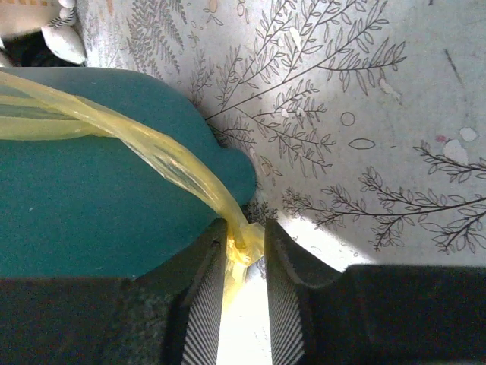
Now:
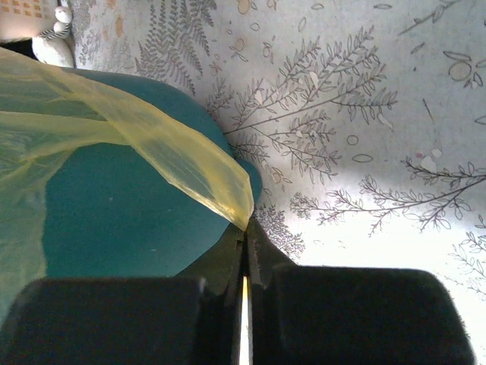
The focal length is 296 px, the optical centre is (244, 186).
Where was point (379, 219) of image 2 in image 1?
[387, 227]
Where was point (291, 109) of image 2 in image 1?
[274, 81]
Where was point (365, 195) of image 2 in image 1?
[368, 194]
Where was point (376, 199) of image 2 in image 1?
[382, 200]
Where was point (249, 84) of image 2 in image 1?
[227, 54]
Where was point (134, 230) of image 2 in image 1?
[61, 253]
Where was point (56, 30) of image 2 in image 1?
[62, 17]
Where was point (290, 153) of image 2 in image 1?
[277, 138]
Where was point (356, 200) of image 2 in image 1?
[357, 200]
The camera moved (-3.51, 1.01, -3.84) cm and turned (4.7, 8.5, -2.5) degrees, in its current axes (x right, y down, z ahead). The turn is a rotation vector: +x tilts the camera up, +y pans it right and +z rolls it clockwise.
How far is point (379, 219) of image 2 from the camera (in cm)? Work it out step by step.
Match in image 1: (387, 227)
Lens distortion: small
With the camera's turn undone = (387, 227) rotated by (-4.7, -8.5, 2.5) degrees = (335, 254)
Disparity in x = 335 - 379 = -44 px
Pixels from centre = 335 - 244 = 91 px
Depth = (focal length * move right - pixels from centre * move ahead) / disparity = (296 * (-3.51) - 91 * (-3.84)) / (-44) = (-1038.96 - (-349.44)) / (-44) = -689.52 / (-44) = 15.7 cm
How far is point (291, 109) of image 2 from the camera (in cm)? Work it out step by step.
Match in image 1: (274, 81)
Lens distortion: small
With the camera's turn undone = (274, 81) rotated by (-4.7, -8.5, 2.5) degrees = (234, 109)
Disparity in x = 234 - 291 = -57 px
Pixels from centre = 234 - 244 = -10 px
Depth = (focal length * move right - pixels from centre * move ahead) / disparity = (296 * (-3.51) - (-10) * (-3.84)) / (-57) = (-1038.96 - 38.4) / (-57) = -1077.36 / (-57) = 18.9 cm
